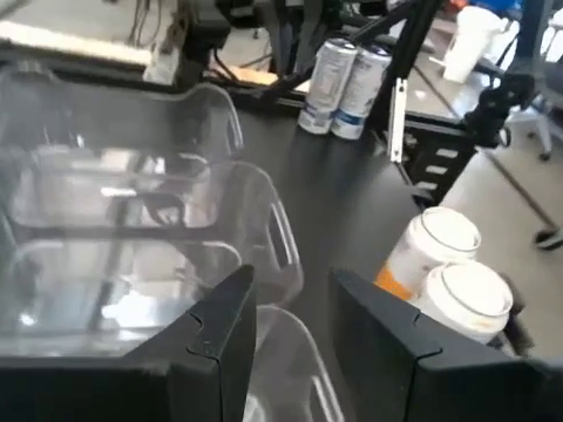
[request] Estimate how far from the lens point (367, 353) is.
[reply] 3 inches
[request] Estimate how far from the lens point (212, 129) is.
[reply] 21 inches
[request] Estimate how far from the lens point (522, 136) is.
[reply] 128 inches
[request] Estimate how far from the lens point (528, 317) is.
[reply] 66 inches
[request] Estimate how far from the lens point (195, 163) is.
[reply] 21 inches
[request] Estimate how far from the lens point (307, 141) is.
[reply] 26 inches
